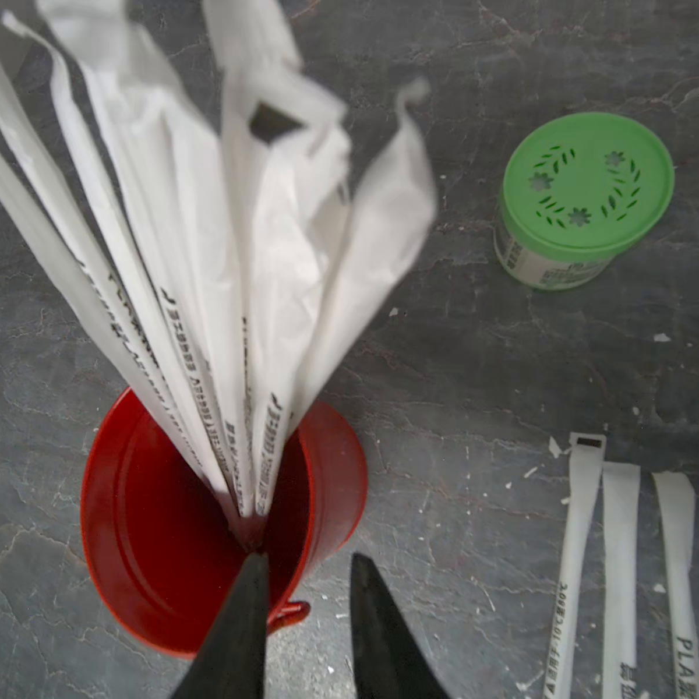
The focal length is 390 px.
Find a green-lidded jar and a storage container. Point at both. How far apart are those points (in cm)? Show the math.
Green-lidded jar: at (586, 182), depth ≈ 18.3 cm
Storage container: at (137, 544), depth ≈ 15.9 cm
Gap across the image ≈ 24.8 cm
Depth gap = 18.3 − 15.9 = 2.4 cm
Straight-line distance = √(gap across the image² + depth gap²) = √(24.8² + 2.4²) = 24.9 cm
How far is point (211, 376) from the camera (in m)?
0.10
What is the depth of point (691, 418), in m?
0.19
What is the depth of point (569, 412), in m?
0.21
